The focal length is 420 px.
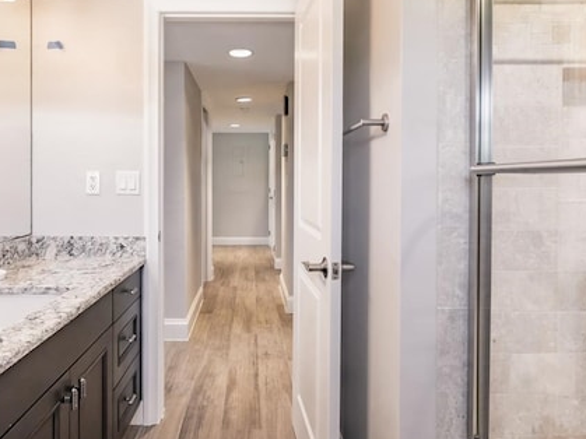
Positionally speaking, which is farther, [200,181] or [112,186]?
[200,181]

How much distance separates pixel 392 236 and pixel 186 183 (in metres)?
2.65

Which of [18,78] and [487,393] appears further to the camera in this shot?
[18,78]

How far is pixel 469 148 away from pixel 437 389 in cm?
65

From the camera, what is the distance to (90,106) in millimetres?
2030

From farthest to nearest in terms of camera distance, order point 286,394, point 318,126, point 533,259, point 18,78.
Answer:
point 286,394 → point 18,78 → point 318,126 → point 533,259

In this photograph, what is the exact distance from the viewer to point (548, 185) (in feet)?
4.05

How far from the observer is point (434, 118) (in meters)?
1.13

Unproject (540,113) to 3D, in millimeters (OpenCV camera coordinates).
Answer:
(679, -296, 1203)

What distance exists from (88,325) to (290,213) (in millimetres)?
3219

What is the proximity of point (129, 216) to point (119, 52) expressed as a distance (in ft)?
2.76

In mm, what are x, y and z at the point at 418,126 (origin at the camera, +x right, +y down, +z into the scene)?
(329, -249, 1124)

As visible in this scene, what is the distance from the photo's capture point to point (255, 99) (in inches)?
185

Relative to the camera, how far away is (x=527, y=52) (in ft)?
3.87

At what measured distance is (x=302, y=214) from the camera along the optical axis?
187cm

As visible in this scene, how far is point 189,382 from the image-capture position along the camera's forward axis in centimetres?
264

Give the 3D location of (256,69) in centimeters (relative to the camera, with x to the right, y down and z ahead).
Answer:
(-31, -127, 342)

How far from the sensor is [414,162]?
1.13 m

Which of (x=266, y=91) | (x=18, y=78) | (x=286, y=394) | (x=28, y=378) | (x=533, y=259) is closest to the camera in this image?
(x=28, y=378)

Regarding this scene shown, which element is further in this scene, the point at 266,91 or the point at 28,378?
the point at 266,91

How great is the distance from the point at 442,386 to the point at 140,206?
157 centimetres

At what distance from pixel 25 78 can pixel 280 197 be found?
390 cm

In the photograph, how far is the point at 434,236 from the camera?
115cm
